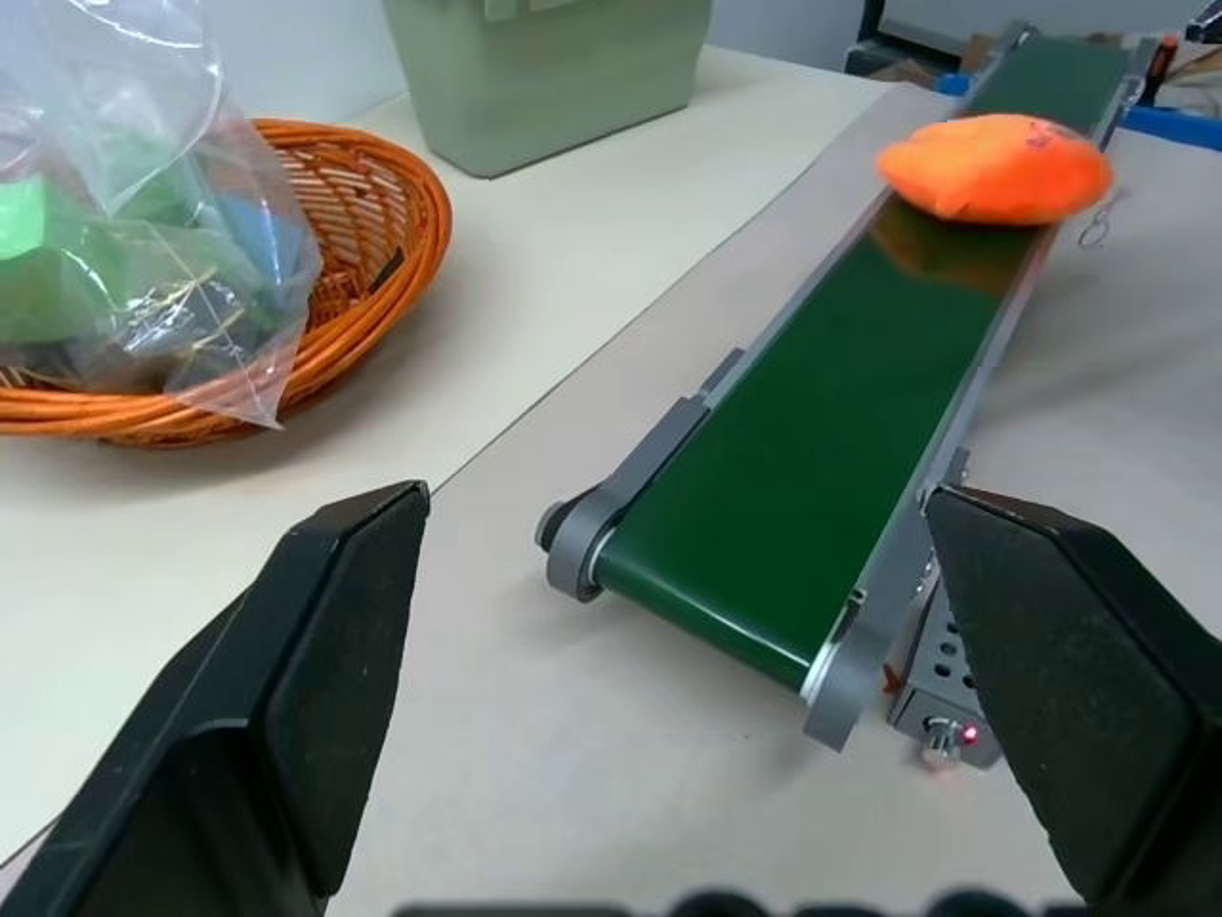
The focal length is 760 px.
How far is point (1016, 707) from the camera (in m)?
0.08
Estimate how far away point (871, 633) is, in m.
0.23
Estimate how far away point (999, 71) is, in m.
0.57
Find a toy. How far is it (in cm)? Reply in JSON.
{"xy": [991, 167], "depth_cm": 37.3}
